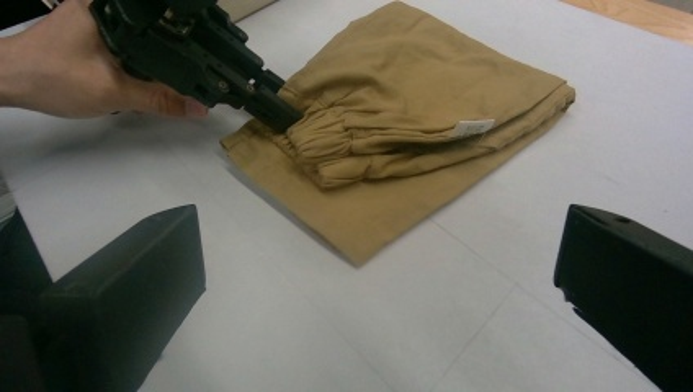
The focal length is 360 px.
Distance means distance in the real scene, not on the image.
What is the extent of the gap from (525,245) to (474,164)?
2.53 inches

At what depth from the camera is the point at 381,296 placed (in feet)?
0.671

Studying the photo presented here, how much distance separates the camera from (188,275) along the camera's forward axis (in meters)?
0.083

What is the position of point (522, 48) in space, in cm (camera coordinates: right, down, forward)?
(16.5, -13.8, 32.7)

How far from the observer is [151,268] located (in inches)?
2.69

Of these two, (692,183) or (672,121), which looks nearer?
(692,183)

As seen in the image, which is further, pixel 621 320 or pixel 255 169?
pixel 255 169

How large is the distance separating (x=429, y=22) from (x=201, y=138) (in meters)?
0.226

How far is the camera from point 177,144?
282mm

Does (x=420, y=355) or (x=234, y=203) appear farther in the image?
(x=234, y=203)

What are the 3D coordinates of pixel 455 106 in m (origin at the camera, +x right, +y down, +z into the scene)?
(0.084, -0.069, 0.270)

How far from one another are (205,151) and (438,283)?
19.8cm

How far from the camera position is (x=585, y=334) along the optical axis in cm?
18.6

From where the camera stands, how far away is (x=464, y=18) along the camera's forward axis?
1.182ft

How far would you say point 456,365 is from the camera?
0.597 ft

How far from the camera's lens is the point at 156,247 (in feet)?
0.230

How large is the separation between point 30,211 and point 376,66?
0.275 meters

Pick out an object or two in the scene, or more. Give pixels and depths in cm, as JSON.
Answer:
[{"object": "garment", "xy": [409, 105], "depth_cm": 26.1}]
